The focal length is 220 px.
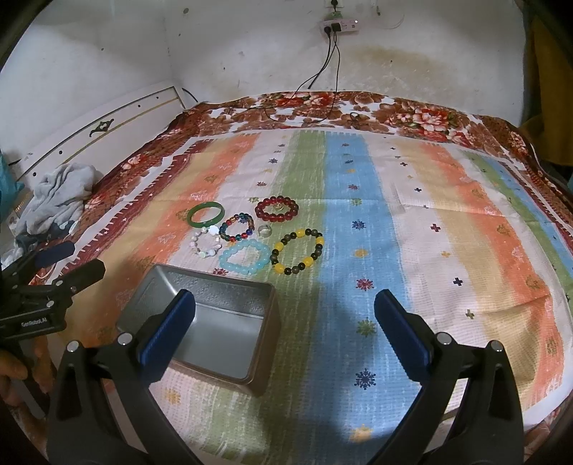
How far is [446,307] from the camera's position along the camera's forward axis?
0.680 feet

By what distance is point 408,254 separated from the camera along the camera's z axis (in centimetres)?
28.2

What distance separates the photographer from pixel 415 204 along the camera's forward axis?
14.37 inches

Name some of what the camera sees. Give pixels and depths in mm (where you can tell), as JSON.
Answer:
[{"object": "green bangle", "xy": [207, 214]}, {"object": "striped cloth", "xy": [412, 250], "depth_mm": 286}, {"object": "power strip", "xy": [348, 25]}]

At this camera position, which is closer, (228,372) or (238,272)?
(228,372)

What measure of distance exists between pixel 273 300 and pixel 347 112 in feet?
2.934

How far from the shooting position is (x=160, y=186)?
0.510 metres

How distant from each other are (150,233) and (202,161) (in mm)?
311

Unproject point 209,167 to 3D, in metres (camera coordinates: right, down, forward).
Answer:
(-0.205, -0.171, 0.548)

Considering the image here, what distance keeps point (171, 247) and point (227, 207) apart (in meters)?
0.131

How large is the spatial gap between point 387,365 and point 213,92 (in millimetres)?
1399

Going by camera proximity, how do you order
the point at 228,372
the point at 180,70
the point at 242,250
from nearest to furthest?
the point at 228,372 → the point at 242,250 → the point at 180,70

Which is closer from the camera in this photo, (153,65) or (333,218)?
(333,218)

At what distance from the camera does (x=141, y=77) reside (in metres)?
0.759

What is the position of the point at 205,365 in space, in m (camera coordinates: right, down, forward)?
(-0.086, 0.142, 0.192)

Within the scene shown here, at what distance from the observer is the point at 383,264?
27.6 cm

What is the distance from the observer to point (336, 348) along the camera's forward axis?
19.9cm

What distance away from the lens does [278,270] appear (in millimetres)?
286
